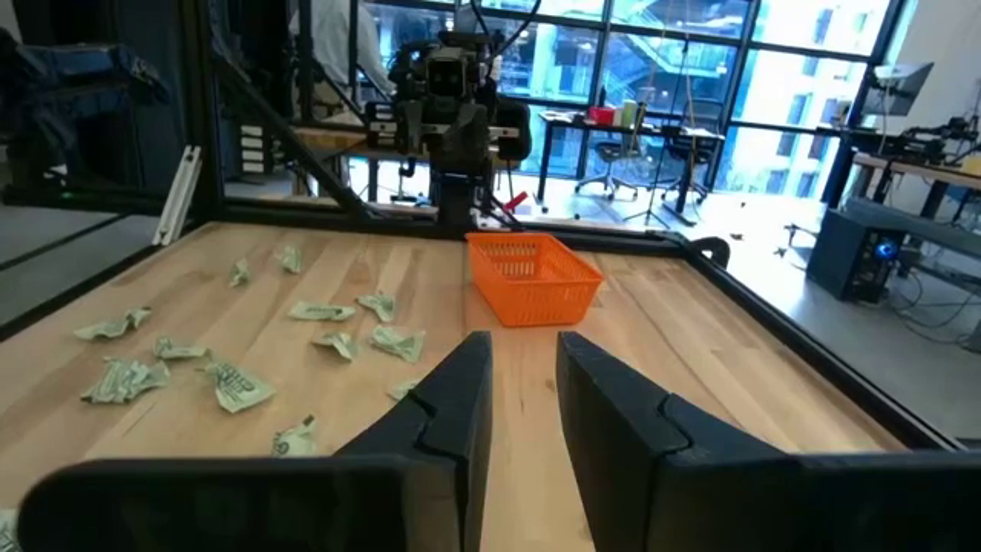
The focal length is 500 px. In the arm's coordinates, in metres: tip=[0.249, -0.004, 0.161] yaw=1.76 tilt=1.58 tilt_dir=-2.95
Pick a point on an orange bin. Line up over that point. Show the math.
Orange bin: pixel (529, 285)
Spot straight below the gripper: below the image
Offset right in the image ≈ 0.038 m
Offset up in the image ≈ 0.357 m
Image right, in the arm's axes = (cos(yaw), sin(yaw)) = (cos(1.76), sin(1.76)) = (-0.188, 0.982)
Image up, in the arm's axes = (-sin(yaw), cos(yaw)) = (-0.982, -0.188)
Move = offset right · image right + offset up · image up = 0.038 · (-0.188, 0.982) + 0.357 · (-0.982, -0.188) = (-0.358, -0.030) m
New position = tip + move = (0.249, -0.004) + (-0.358, -0.030) = (-0.109, -0.034) m
Distance to move = √((-0.358)² + (-0.030)²) = 0.359 m
Lined up before the move (within 0.02 m)? 0.359 ≥ 0.02, so no
